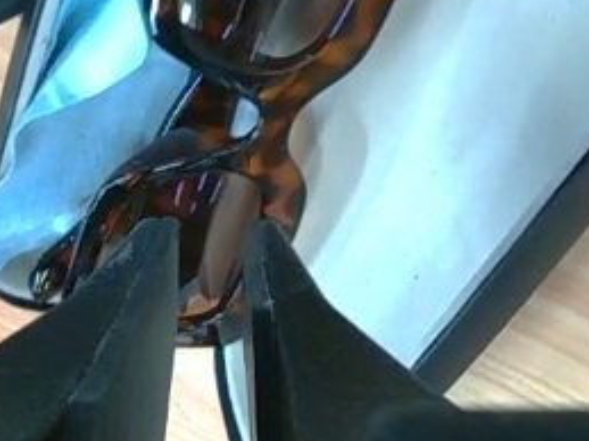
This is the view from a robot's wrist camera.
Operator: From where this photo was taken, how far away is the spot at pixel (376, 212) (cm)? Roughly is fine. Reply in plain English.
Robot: The depth is 21 centimetres.
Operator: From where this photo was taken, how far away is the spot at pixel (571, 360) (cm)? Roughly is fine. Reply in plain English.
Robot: The depth is 21 centimetres.
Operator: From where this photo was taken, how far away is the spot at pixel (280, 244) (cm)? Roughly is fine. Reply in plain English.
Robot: The depth is 13 centimetres.
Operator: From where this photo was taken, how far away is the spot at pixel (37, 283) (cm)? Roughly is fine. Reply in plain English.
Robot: The depth is 21 centimetres.
